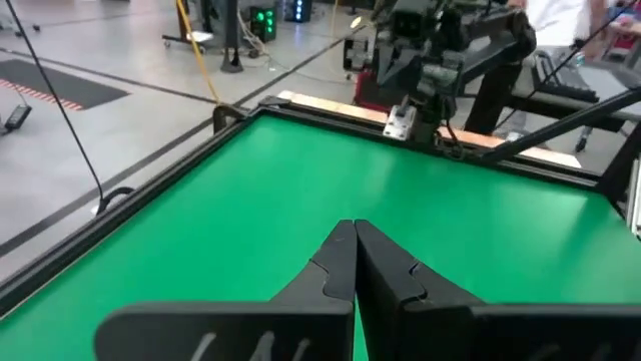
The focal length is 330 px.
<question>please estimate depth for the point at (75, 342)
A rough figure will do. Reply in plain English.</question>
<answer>Relative to the camera, the point at (75, 342) sits at a depth of 30 cm.</answer>
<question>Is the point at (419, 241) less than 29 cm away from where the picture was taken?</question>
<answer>no</answer>
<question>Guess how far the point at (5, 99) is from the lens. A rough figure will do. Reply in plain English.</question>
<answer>The depth of the point at (5, 99) is 253 cm.</answer>
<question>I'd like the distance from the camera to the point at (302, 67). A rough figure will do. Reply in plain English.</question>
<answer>The point at (302, 67) appears at a camera distance of 393 cm.</answer>
